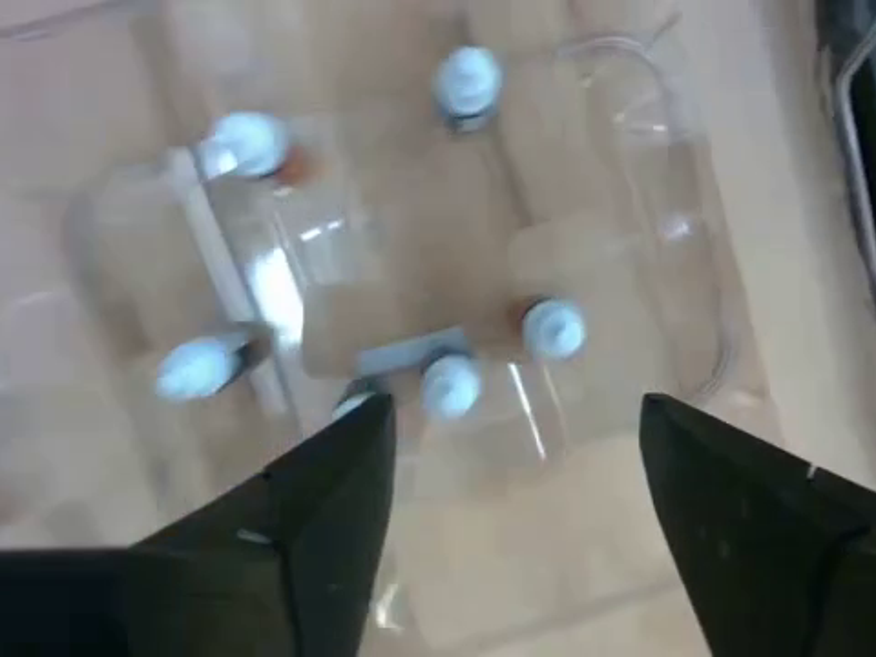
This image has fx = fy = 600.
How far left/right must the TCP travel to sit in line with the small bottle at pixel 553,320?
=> For the small bottle at pixel 553,320: 1.4 centimetres right.
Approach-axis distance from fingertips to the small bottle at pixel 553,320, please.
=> Estimated 8.0 centimetres.
